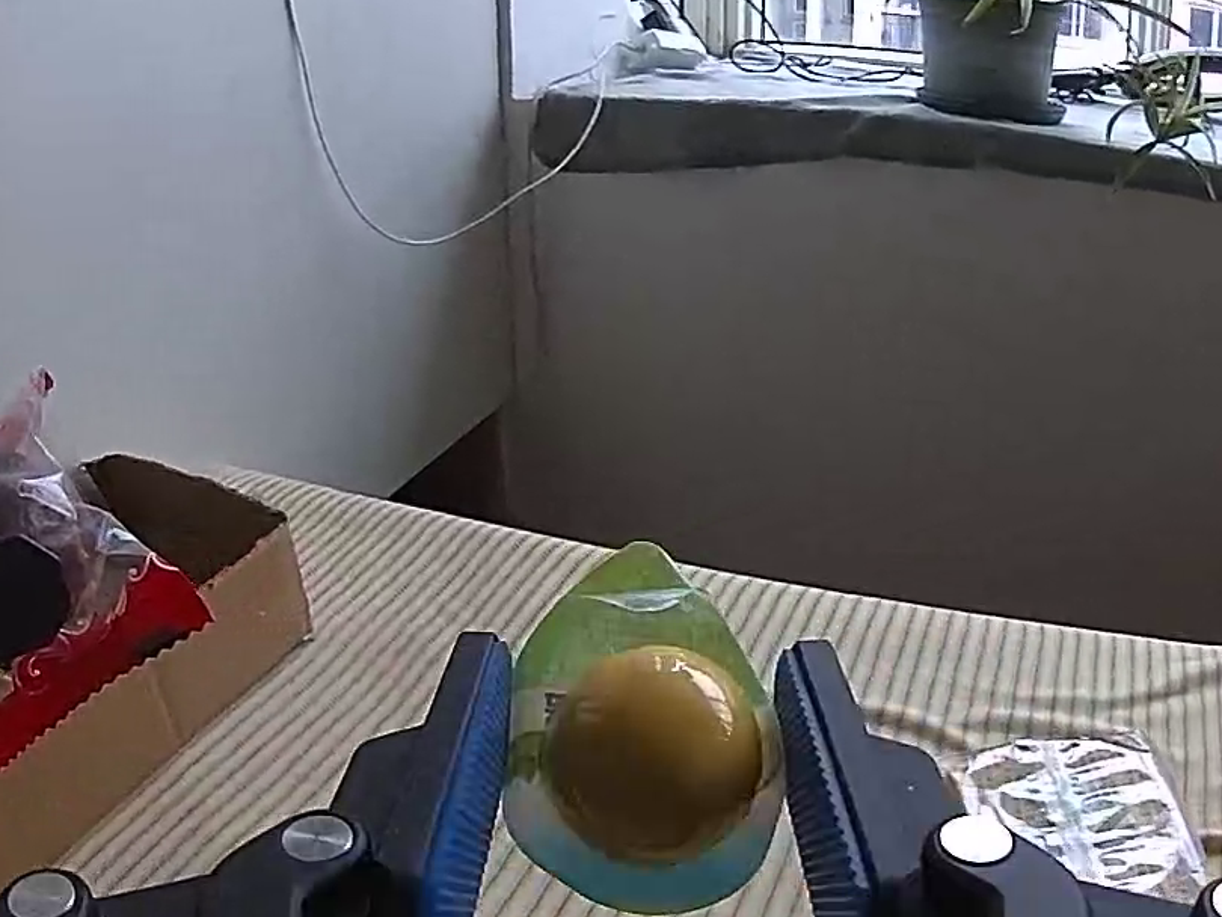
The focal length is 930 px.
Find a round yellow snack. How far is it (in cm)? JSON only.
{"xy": [657, 742], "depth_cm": 9.3}
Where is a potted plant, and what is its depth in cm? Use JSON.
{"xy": [984, 41], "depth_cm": 73.0}
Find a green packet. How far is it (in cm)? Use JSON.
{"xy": [631, 601], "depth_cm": 11.5}
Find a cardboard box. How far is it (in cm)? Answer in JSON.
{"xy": [3, 825], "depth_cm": 25.2}
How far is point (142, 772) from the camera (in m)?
0.32
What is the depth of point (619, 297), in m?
0.88
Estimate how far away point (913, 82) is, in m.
0.91
